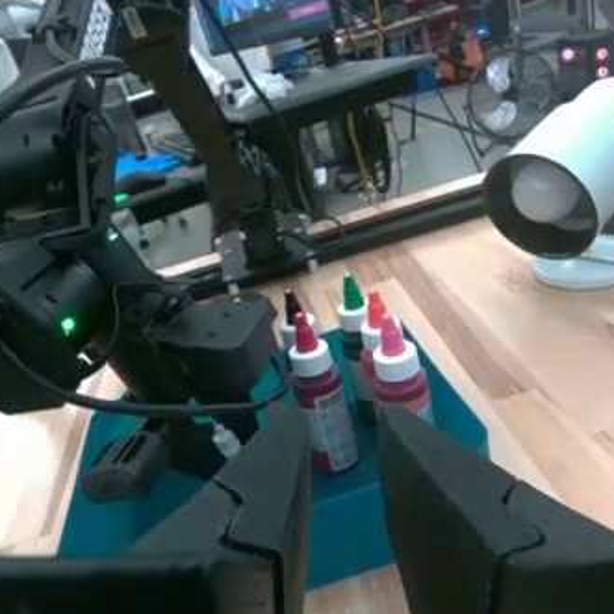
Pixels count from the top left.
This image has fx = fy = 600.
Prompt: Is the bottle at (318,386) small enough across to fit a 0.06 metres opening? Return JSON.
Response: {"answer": true}

